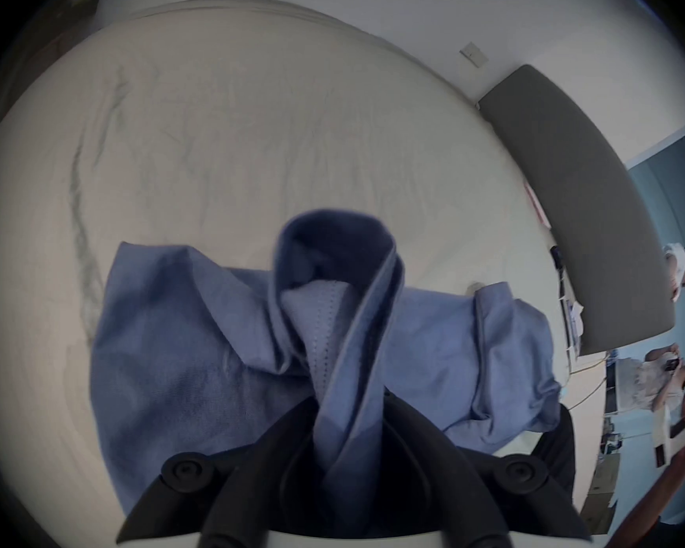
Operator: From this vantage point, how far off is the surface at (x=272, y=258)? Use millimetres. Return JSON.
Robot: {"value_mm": 129}
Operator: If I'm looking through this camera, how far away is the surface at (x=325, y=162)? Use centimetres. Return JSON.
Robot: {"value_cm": 17.7}
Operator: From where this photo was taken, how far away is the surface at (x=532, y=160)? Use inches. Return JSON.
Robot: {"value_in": 28.2}
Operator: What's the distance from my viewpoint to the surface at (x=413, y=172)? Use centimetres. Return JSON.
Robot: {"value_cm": 23.5}
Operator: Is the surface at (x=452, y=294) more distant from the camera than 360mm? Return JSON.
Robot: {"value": false}
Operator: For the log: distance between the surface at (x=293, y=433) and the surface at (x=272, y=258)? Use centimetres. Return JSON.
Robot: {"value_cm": 9.5}
